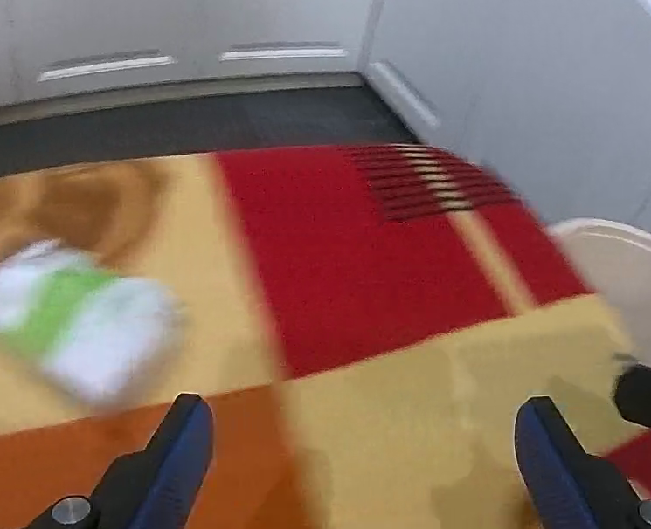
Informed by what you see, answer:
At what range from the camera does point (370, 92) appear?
146.9cm

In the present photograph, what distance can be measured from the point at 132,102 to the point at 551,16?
0.983 meters

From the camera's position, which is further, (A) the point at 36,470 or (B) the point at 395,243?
(B) the point at 395,243

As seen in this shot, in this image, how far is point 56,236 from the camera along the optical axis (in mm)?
244

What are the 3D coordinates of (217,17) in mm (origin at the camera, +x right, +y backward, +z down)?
(-267, -1178, -593)

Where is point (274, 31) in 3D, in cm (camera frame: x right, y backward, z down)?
(-13.4, -126.4, -58.5)

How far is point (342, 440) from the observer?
0.642 ft

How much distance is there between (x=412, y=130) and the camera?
1.278 meters

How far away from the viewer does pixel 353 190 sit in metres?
0.304

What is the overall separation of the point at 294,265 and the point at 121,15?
1097 mm

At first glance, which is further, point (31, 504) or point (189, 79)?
point (189, 79)

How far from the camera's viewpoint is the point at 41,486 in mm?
161

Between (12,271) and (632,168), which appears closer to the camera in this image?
(12,271)

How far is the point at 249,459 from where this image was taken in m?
0.185

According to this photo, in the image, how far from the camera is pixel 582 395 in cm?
22.6

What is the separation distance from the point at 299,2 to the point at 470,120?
532 millimetres

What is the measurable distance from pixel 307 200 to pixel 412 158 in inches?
3.54

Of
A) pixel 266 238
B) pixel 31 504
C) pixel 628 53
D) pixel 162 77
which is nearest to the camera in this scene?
pixel 31 504

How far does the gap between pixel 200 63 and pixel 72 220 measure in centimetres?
112.4

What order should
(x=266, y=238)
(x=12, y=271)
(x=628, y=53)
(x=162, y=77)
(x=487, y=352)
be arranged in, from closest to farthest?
(x=12, y=271) < (x=487, y=352) < (x=266, y=238) < (x=628, y=53) < (x=162, y=77)

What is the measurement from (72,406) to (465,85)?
1051 millimetres

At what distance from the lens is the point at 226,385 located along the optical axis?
205 millimetres

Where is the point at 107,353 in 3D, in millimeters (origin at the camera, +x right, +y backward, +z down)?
(-79, -180, 32)
